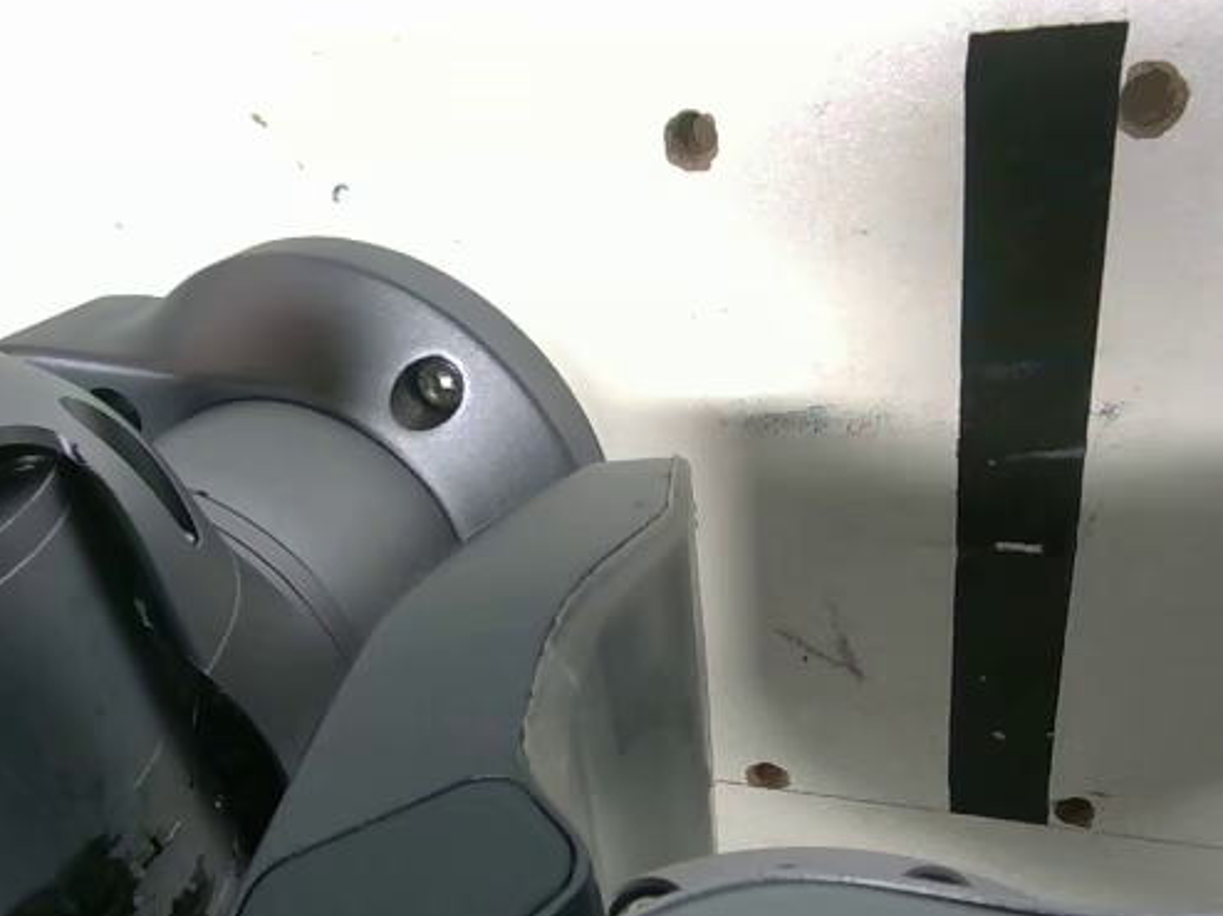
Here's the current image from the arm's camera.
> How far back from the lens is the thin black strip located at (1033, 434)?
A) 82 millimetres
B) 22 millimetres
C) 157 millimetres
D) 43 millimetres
C)
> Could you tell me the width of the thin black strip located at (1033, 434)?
20 millimetres.
